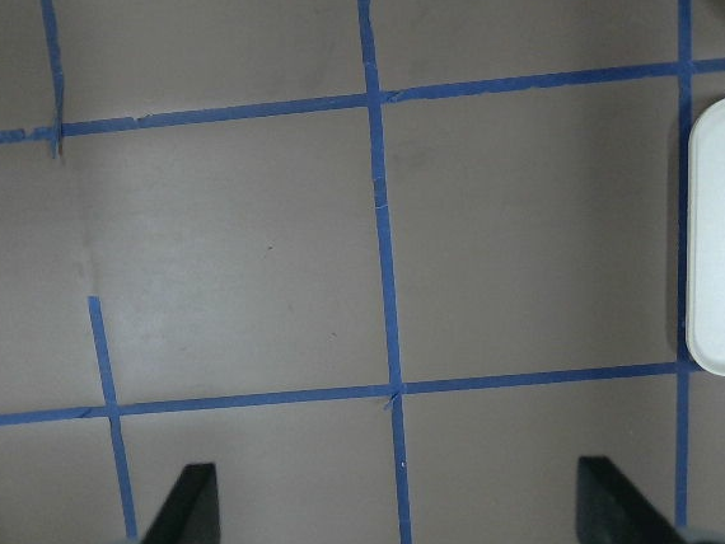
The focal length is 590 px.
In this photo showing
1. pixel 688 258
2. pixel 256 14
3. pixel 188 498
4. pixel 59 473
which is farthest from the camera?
pixel 59 473

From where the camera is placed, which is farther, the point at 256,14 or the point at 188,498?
the point at 256,14

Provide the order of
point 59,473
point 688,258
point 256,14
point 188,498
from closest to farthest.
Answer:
point 188,498 → point 256,14 → point 688,258 → point 59,473

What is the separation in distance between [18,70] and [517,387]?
475mm

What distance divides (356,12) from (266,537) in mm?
451

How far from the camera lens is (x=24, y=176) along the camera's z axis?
1.536ft

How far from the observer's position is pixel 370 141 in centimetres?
46.4

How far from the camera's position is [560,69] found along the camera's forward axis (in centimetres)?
45.2

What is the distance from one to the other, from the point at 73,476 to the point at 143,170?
28.0cm

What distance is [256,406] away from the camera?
50.7 cm

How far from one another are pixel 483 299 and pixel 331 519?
0.237m

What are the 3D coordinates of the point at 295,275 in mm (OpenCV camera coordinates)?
(-55, 3, 485)

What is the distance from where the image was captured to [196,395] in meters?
0.506

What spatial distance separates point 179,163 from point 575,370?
36.5cm

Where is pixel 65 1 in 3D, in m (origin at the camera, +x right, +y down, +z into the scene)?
(-0.227, -0.207, 0.442)

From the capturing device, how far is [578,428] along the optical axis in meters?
0.508

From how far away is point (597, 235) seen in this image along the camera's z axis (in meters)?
0.476

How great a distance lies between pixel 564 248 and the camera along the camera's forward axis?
0.479 metres

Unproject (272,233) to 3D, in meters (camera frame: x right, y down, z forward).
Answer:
(-0.073, -0.032, 0.478)

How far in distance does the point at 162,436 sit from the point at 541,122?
410 millimetres

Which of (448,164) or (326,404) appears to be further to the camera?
(326,404)

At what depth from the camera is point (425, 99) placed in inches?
18.01

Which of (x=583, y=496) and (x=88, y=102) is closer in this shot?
(x=583, y=496)
